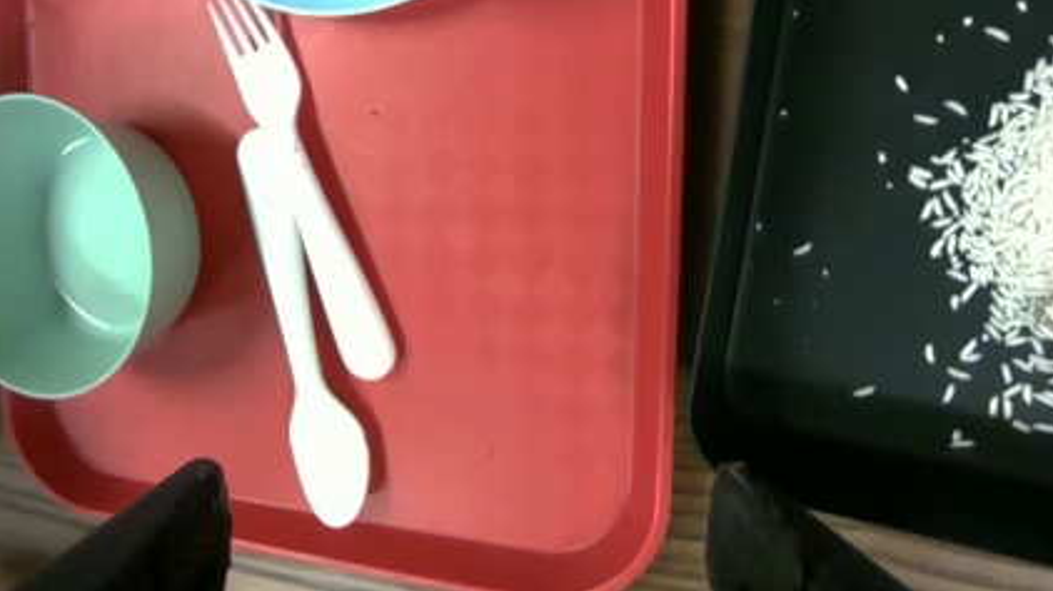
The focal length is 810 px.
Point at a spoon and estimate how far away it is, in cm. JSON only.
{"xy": [328, 432], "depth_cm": 31.8}
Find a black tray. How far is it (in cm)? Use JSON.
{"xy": [854, 452], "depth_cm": 26.2}
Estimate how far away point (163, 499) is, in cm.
7.9
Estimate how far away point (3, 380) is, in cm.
32.3
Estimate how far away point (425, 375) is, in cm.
31.3
